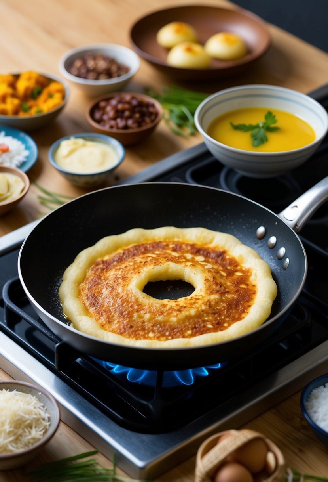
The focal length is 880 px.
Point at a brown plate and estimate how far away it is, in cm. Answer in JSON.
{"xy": [203, 30], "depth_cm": 134.7}
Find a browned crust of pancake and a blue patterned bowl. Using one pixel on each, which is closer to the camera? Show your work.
Browned crust of pancake: pixel (167, 257), depth ≈ 95.9 cm
Blue patterned bowl: pixel (91, 176), depth ≈ 108.4 cm
Compare the depths: 95.9 < 108.4
Answer: browned crust of pancake
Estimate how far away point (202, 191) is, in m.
1.023
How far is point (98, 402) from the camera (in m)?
0.855
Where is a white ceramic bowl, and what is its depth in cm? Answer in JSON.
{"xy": [104, 84], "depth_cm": 122.2}
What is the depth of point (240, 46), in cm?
128.0
